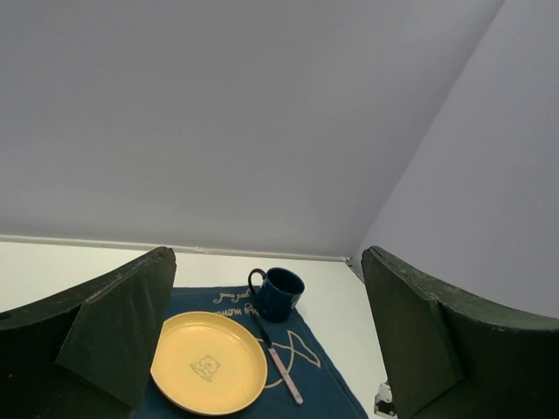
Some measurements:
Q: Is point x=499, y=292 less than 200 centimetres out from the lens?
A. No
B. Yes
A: B
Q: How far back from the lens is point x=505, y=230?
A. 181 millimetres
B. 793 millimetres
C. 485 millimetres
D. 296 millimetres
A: B
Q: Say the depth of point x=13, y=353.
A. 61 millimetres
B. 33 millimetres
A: A
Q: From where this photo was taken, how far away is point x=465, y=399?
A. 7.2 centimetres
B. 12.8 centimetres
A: A
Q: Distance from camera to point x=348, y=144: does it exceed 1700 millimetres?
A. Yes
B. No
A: B
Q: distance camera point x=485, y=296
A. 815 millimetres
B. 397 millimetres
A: A
